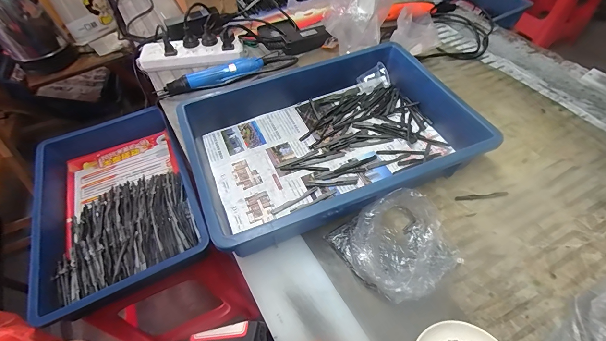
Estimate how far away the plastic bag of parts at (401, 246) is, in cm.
38.5
